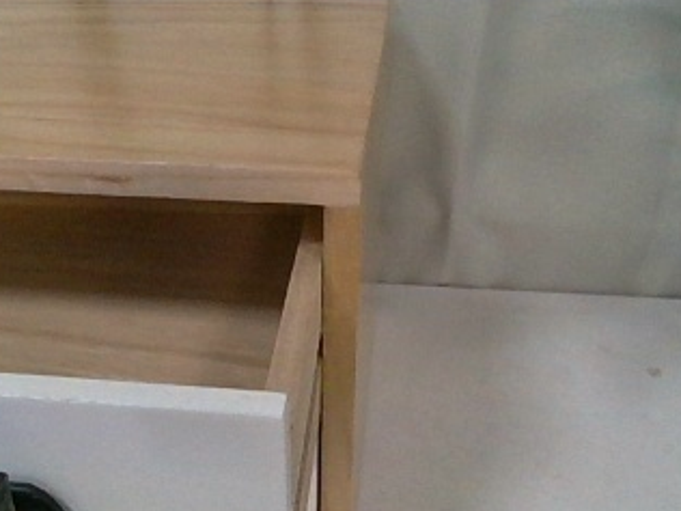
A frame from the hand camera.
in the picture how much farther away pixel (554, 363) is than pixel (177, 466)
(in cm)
36.7 cm
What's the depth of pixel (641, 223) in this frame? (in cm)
58.6 cm
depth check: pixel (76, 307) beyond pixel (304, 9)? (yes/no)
no
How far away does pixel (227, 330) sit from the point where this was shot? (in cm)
32.8 cm
